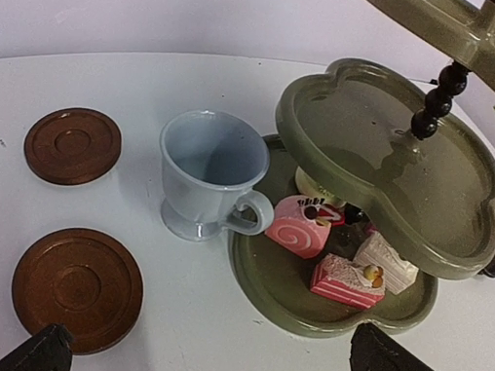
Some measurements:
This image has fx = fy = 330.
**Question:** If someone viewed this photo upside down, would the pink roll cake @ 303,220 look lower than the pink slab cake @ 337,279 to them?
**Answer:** Yes

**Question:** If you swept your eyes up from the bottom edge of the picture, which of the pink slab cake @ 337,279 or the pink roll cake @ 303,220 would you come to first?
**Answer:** The pink slab cake

